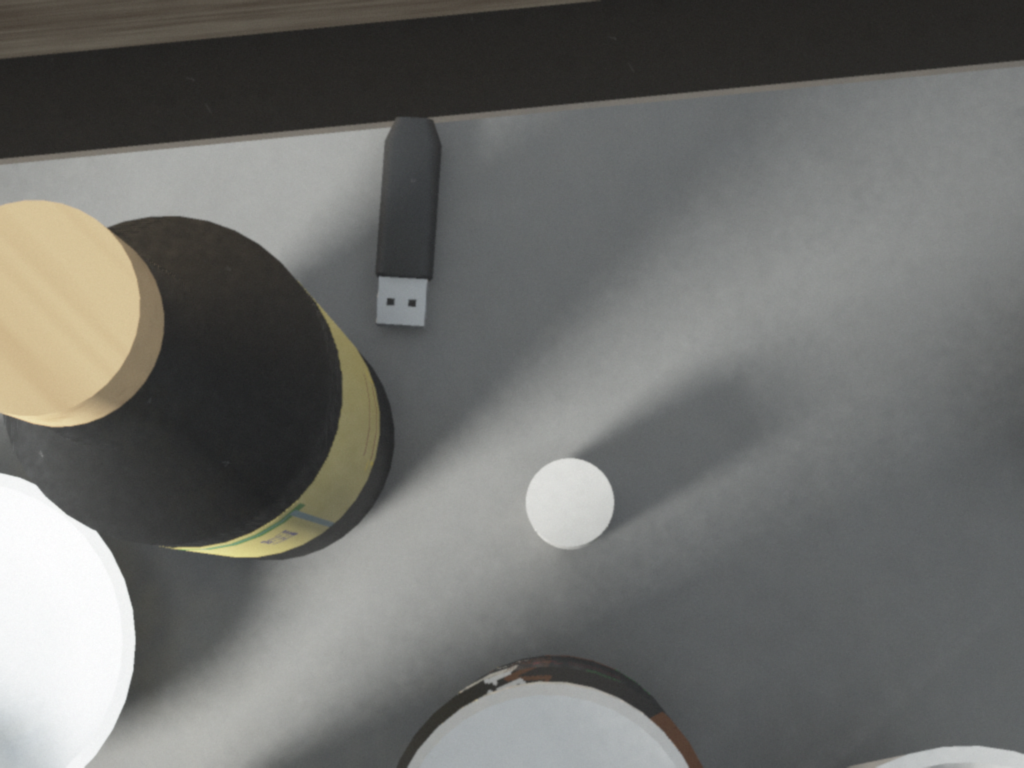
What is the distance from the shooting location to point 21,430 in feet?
1.199

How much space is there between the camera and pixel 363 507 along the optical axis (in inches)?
19.77

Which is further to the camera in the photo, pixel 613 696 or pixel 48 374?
pixel 613 696

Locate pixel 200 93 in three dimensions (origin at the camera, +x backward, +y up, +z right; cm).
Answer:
(-121.8, 16.7, -17.9)

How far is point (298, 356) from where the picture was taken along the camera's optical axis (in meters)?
0.372

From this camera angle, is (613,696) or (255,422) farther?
(613,696)

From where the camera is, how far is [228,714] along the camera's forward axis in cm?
51.4

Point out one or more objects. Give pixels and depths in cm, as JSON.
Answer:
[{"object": "cap", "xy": [570, 503], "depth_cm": 48.9}, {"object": "bottle", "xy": [183, 386], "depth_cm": 33.0}]

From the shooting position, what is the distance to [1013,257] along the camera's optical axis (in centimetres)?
52.0

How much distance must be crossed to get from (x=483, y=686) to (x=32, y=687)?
15.0cm

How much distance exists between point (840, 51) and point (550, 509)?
2.535 ft

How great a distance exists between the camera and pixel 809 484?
516 millimetres

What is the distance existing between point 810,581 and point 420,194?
0.134 m

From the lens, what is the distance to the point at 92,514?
373mm

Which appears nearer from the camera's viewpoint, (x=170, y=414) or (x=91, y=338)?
(x=91, y=338)

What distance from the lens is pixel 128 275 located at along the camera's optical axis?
0.291 m

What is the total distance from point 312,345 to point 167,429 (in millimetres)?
46

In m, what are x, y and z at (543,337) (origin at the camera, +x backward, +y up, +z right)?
(-0.521, 0.011, 0.008)
